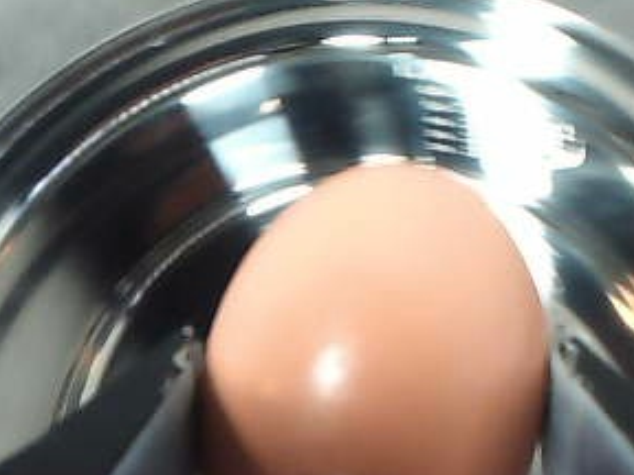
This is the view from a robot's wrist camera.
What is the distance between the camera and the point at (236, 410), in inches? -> 4.5 inches
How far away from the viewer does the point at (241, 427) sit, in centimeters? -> 11.3 centimeters
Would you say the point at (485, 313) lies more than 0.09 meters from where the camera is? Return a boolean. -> true
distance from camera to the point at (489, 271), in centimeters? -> 11.7 centimeters
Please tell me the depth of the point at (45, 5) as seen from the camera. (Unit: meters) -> 0.464 meters
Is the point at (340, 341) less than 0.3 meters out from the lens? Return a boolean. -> true
